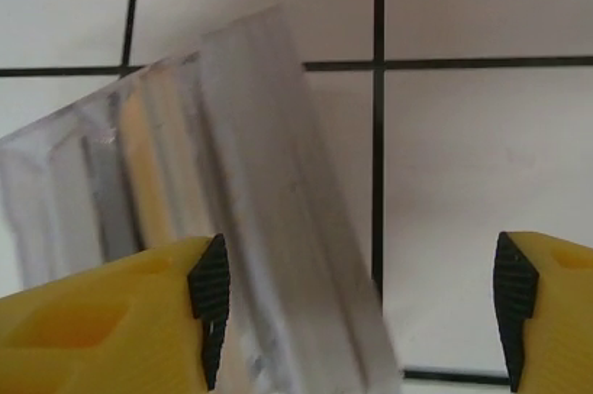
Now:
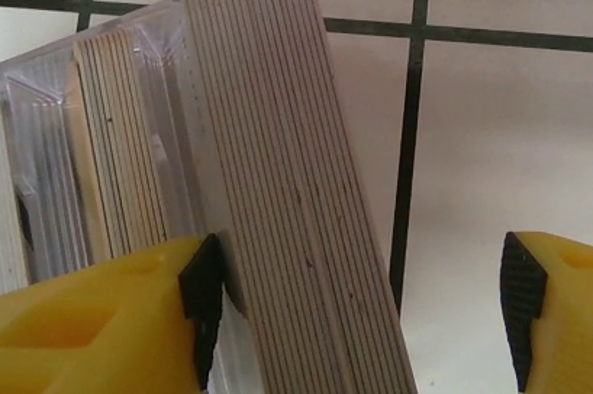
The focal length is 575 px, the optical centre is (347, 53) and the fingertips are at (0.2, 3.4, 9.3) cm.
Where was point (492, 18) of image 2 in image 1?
[436, 50]
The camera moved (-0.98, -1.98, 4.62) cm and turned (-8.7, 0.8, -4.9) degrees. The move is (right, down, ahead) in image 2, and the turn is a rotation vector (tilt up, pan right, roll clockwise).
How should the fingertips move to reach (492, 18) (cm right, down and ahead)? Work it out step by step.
Same point in image 1: (436, 50)
Lens distortion: small
Corrected for the turn = (436, 50) rotated by (8.7, -0.8, 4.9) degrees = (432, -30)
Disparity in x = 432 - 492 = -60 px
Pixels from centre = 432 - 347 = 85 px
Depth = (focal length · move right - pixels from centre · move ahead) / disparity = (575 · (-0.98) - 85 · 4.62) / (-60) = (-563.5 - 392.7) / (-60) = -956.2 / (-60) = 15.9 cm
Right of the camera = (x - centre x) · depth / focal length = (492 - 347) · 15.9 / 575 = 4.0 cm
Down from the camera = (y - centre y) · depth / focal length = (18 - 53) · 15.9 / 575 = -1.0 cm
From the fingertips = (right, down, depth) - fingertips = (4.0, -1.0, 15.9) - (0.2, 3.4, 9.3) = (3.8, -4.4, 6.6) cm
Between the fingers? no
